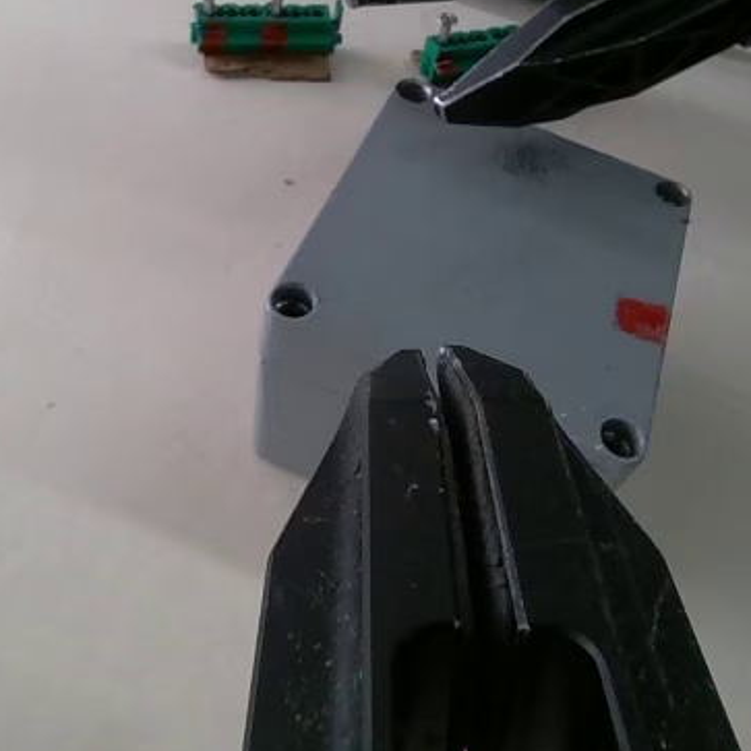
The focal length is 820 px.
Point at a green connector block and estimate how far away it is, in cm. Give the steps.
Position in the image: (236, 29)
Endpoints: (191, 28), (340, 28)
Apparent span = 340 - 191 = 149 px
Actual span ≈ 4.8 cm
Depth = focal length * actual span / apparent span = 820 * 4.8 / 149 = 26.4 cm
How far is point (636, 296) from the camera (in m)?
0.16
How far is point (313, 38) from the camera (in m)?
0.27
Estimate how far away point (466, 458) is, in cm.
7.4
